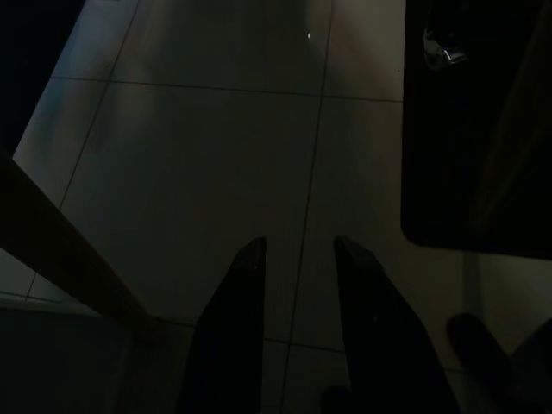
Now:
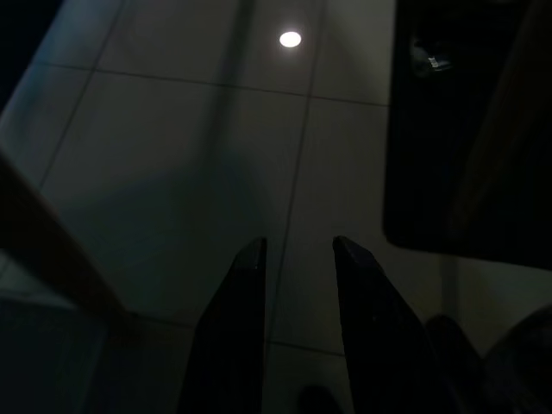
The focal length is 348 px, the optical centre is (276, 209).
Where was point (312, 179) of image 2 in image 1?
[328, 180]
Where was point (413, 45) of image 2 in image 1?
[426, 38]
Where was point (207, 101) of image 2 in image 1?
[220, 106]
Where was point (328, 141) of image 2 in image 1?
[342, 140]
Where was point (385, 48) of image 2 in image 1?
[397, 43]
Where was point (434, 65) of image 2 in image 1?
[448, 57]
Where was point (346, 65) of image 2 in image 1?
[358, 63]
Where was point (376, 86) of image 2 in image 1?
[389, 83]
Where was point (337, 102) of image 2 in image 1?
[350, 100]
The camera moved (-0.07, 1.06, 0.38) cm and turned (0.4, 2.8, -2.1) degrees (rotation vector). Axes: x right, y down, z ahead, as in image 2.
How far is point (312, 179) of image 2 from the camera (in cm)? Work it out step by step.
Match in image 1: (328, 180)
Lens distortion: small
Corrected for the turn = (328, 180) rotated by (-0.4, -2.8, 2.1) degrees = (312, 184)
Disparity in y = 184 - 179 = 5 px, too small to triangulate
Estimated depth: about 78.7 cm
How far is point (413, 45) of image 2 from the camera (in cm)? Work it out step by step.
Match in image 1: (426, 38)
Lens distortion: small
Corrected for the turn = (426, 38) rotated by (-0.4, -2.8, 2.1) degrees = (412, 50)
Disparity in y = 50 - 45 = 5 px, too small to triangulate
Estimated depth: about 88.3 cm
